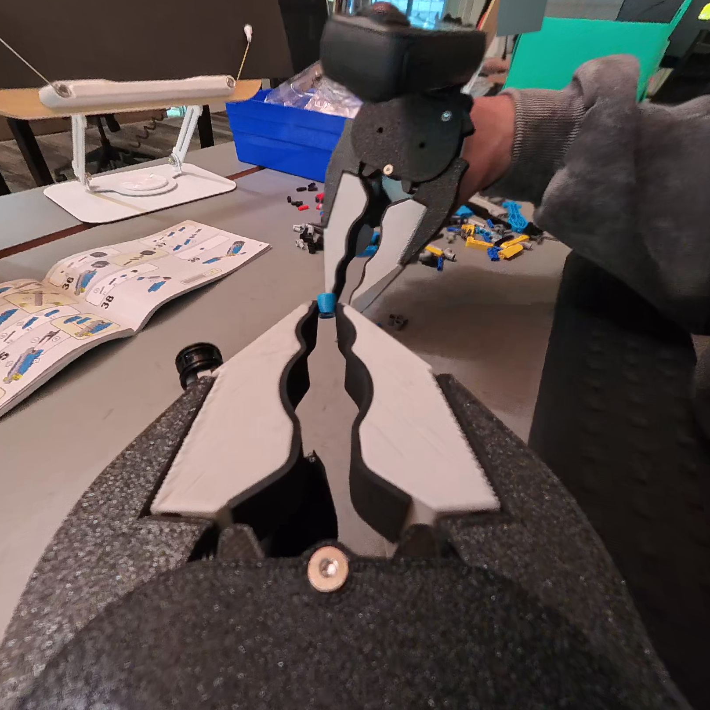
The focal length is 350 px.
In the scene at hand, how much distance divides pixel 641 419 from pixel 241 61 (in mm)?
573

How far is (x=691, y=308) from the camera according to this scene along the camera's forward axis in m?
0.278

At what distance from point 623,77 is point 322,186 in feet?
1.375

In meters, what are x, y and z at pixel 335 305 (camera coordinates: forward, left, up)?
(0.147, 0.009, 0.021)

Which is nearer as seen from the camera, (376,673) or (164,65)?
(376,673)

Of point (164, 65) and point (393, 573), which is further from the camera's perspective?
point (164, 65)

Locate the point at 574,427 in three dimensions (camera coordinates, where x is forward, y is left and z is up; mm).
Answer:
(228, -132, -44)

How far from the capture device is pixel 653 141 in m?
0.241

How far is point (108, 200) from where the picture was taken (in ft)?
1.468

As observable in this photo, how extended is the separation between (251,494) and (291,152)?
24.58 inches

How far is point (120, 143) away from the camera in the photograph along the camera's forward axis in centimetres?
233.2

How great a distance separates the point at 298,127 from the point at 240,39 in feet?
0.420

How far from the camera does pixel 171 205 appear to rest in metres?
0.454

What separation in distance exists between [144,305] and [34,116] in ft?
0.742

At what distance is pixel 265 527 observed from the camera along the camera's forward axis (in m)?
0.072

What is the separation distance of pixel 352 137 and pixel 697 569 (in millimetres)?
293

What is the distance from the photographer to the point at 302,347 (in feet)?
0.341

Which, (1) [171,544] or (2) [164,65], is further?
(2) [164,65]

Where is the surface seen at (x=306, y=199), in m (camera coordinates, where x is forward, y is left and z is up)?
(0.522, 0.077, 0.237)

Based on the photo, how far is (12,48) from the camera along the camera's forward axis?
283mm

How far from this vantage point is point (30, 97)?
0.984ft
